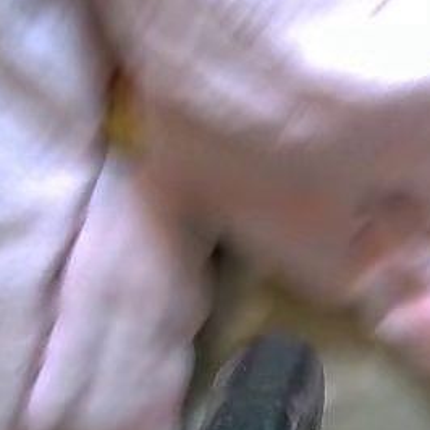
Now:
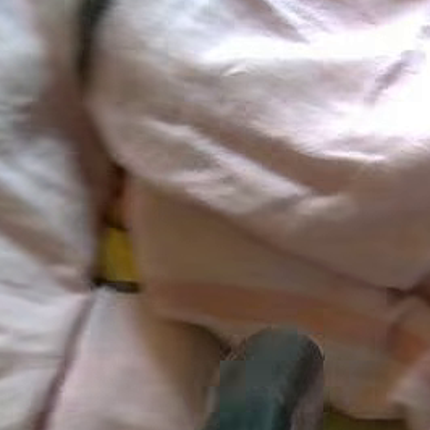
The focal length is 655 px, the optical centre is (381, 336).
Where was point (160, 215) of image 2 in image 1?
[161, 122]
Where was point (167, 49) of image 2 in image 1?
out of view
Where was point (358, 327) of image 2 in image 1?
[328, 232]
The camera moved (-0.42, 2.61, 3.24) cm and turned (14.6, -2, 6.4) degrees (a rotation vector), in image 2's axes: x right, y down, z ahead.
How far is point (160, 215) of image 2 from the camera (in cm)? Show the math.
Match in image 1: (161, 122)
Lens distortion: small
With the camera's turn undone = (161, 122) rotated by (-14.6, 2, -6.4) degrees = (183, 320)
Disparity in y = 320 - 215 = 105 px
Pixels from centre = 320 - 336 = -16 px
Depth = (focal length * move down - pixels from centre * move ahead) / disparity = (655 * 2.61 - (-16) * 3.24) / 105 = (1709.55 - (-51.84)) / 105 = 1761.39 / 105 = 16.8 cm
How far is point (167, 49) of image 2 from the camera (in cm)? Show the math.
Match in image 1: out of view, so can't triangulate
Depth: about 16.6 cm
